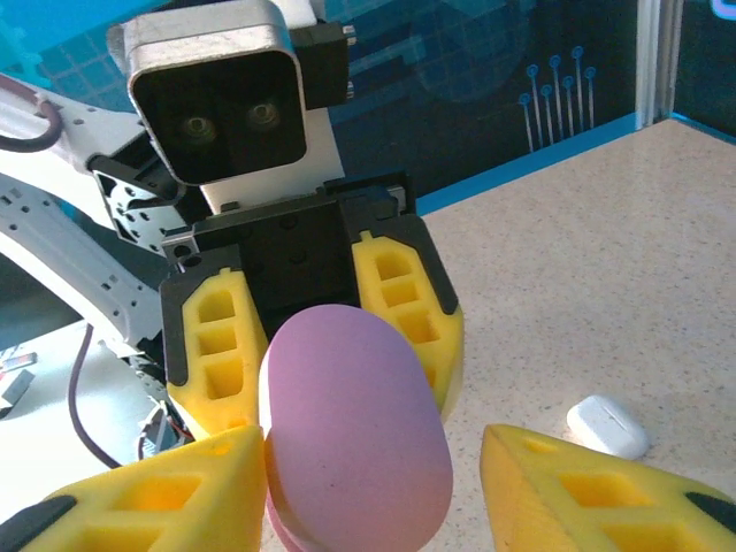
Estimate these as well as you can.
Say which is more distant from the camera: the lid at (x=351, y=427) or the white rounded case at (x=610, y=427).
The white rounded case.

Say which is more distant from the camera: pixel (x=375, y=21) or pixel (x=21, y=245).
Pixel (x=375, y=21).

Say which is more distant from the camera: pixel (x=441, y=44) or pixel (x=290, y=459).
Pixel (x=441, y=44).

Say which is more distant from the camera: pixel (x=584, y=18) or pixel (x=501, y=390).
Pixel (x=584, y=18).

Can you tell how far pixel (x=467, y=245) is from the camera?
~642 millimeters.

